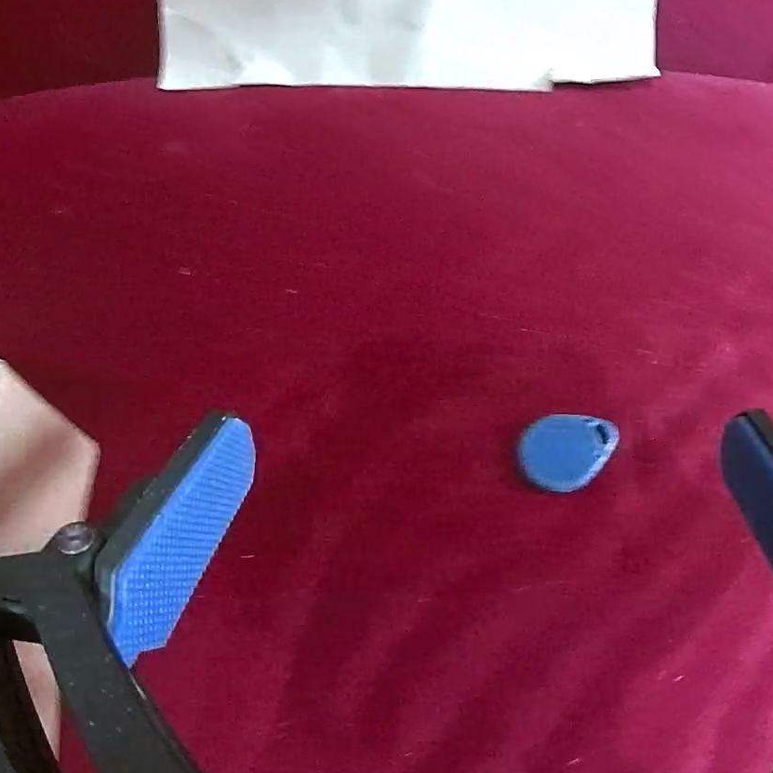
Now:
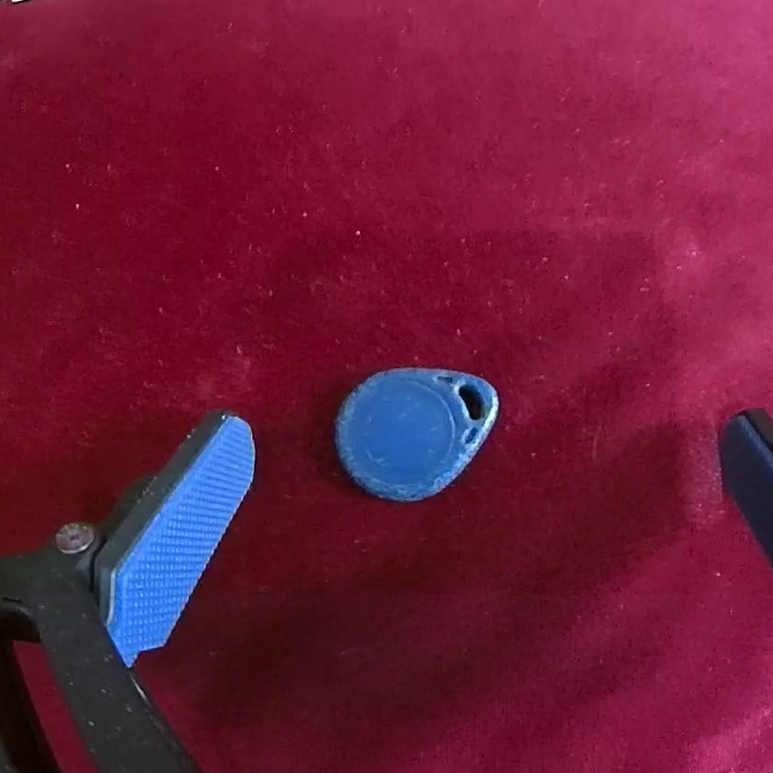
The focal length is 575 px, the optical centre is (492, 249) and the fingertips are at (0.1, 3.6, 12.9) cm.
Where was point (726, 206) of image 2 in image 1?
[753, 318]
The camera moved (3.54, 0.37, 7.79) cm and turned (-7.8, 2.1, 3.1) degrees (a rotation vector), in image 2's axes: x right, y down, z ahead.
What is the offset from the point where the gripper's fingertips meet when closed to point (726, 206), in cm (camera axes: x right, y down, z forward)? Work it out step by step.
Same point in image 1: (753, 318)
Lens distortion: too large to triangulate
Depth ≈ 14.3 cm
Right of the camera ≈ 6.2 cm
Down from the camera ≈ -1.2 cm
Offset = (right, down, depth) − fingertips = (6.2, -1.2, 14.3) − (0.1, 3.6, 12.9) = (6.1, -4.8, 1.4) cm
Between the fingers? no
